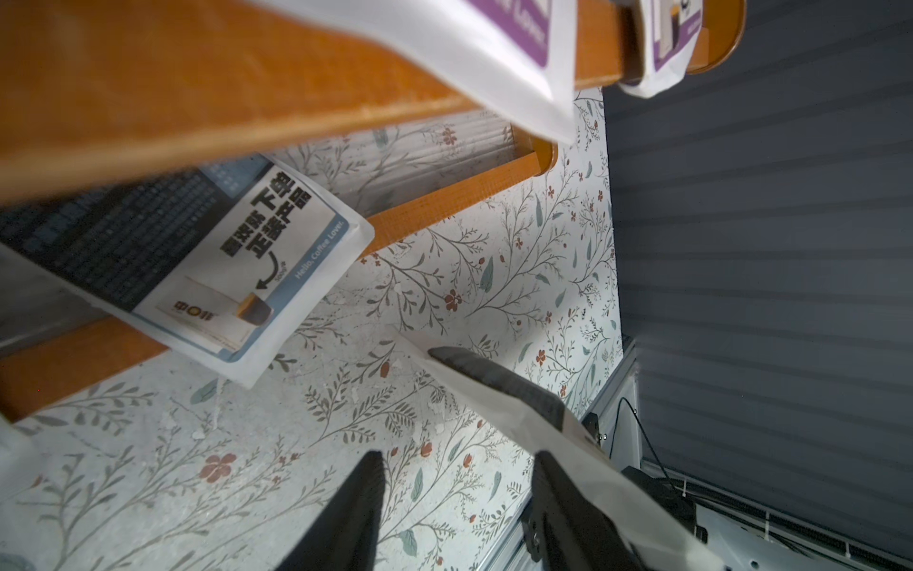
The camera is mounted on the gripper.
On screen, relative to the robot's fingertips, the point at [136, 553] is lower.
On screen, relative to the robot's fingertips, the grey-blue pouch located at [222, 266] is higher.
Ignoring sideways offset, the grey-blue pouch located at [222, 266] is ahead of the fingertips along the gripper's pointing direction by 55 mm.
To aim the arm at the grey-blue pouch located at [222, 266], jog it 93 mm left and 37 mm up.
